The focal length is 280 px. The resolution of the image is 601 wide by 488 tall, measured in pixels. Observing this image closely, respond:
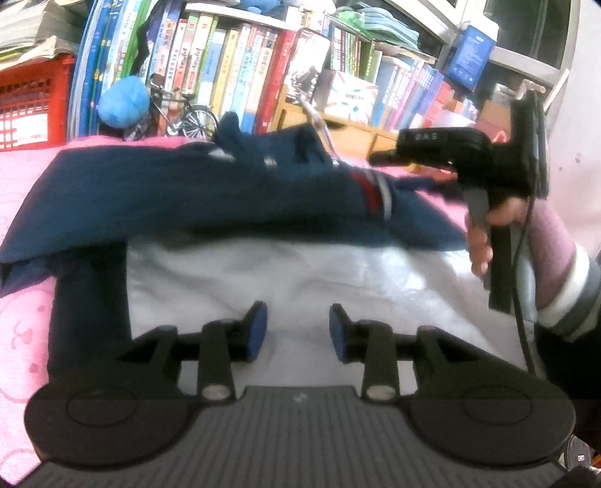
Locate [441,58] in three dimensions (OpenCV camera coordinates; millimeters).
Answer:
(471, -621, 706)

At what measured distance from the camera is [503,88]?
1.970 feet

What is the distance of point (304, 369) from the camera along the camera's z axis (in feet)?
0.414

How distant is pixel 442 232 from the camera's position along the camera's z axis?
0.337 metres

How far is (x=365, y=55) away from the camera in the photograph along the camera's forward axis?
52.3cm

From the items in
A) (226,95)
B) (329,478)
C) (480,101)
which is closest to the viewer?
(329,478)

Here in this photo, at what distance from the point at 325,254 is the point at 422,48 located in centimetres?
86.3

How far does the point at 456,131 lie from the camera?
0.600ft

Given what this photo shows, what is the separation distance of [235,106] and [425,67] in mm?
503

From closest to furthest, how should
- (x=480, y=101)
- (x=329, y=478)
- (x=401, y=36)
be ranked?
(x=329, y=478) → (x=401, y=36) → (x=480, y=101)

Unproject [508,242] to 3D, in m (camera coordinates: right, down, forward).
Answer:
(0.165, -0.001, 0.179)

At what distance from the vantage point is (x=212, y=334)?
0.087 metres

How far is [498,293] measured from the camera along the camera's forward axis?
7.09 inches

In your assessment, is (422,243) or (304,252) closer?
(304,252)

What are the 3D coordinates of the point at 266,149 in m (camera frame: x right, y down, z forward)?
(-0.052, -0.143, 0.410)

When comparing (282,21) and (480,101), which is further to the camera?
(480,101)

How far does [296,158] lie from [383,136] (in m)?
0.296

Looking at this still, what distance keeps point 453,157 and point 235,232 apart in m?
0.179

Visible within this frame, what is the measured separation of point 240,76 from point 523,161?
44.2cm

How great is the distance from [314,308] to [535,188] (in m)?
0.193

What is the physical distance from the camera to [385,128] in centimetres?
61.3

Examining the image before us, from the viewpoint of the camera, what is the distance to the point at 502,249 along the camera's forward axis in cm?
18.2

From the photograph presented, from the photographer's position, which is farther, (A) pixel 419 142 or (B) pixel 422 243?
(B) pixel 422 243
